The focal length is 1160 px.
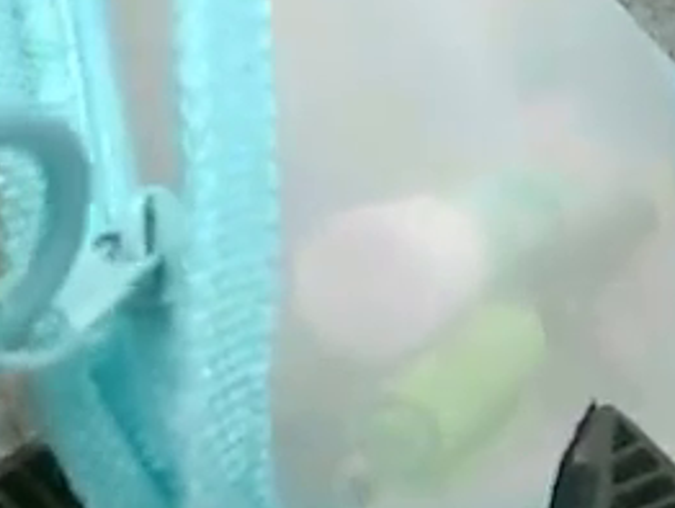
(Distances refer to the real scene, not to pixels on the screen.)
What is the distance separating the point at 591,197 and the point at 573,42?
0.042m

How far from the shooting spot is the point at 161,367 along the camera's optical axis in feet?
0.379

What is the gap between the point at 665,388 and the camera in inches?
10.54

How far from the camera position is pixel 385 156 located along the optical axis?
0.236m

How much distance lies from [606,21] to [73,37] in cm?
20.2

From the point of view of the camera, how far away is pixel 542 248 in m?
0.259

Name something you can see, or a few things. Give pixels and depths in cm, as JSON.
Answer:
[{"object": "slider", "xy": [106, 266], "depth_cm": 11.7}]

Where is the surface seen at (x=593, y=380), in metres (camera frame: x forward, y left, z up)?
(0.260, -0.056, -0.028)

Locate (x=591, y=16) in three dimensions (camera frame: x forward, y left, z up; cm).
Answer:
(29.6, -6.3, 6.0)

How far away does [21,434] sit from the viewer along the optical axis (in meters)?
0.228

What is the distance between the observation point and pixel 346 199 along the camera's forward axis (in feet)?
0.741

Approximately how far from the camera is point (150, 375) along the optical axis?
4.56 inches

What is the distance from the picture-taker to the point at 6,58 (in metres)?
0.124
